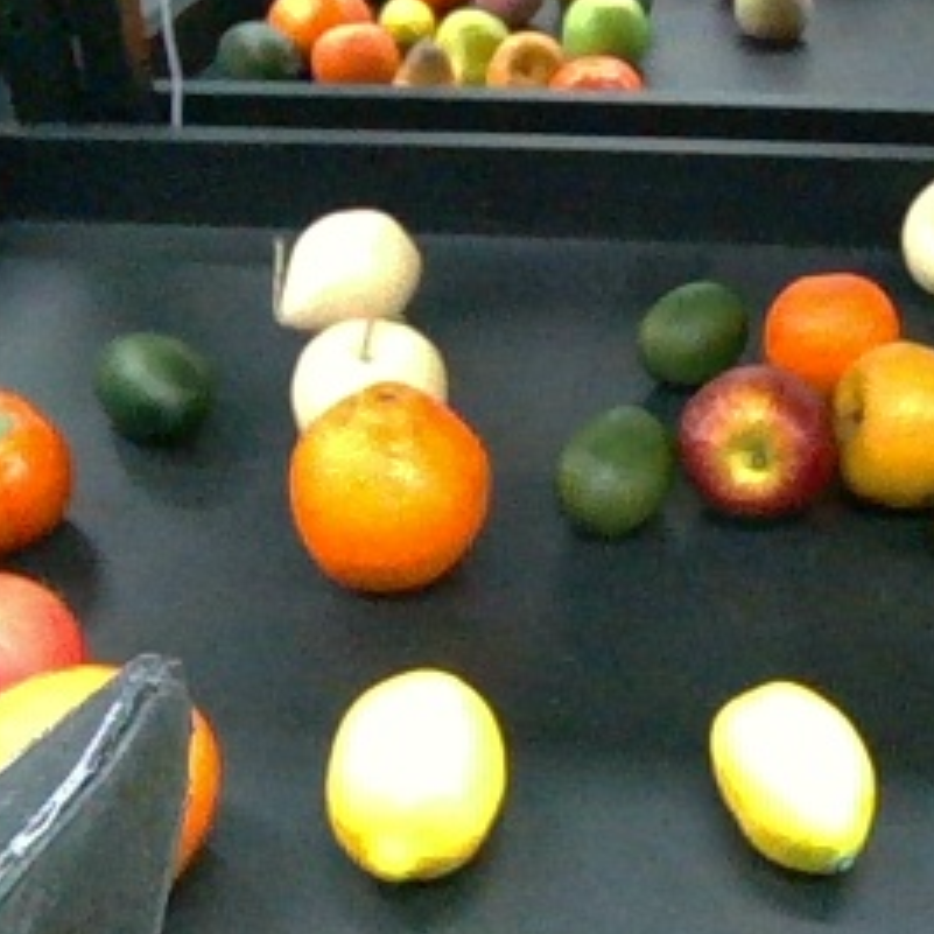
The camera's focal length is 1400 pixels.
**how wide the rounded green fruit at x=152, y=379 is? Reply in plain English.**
It measures about 6.6 cm.

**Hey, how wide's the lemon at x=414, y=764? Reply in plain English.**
It measures about 6.9 cm.

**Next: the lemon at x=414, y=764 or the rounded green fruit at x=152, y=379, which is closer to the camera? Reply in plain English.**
It looks like the lemon is nearer.

